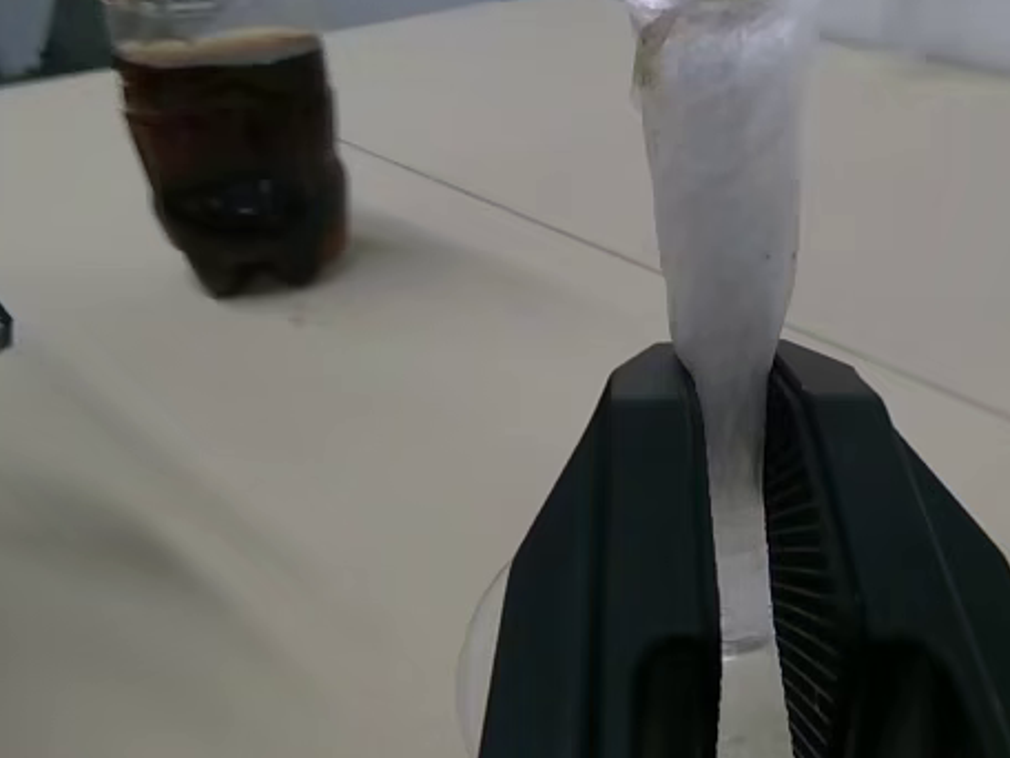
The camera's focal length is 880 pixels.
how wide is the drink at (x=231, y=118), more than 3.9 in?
no
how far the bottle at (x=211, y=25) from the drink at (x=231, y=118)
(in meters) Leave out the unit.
0.029
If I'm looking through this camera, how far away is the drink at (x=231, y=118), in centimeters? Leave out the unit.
28.1
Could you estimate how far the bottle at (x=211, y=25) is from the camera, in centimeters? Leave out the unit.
27.2
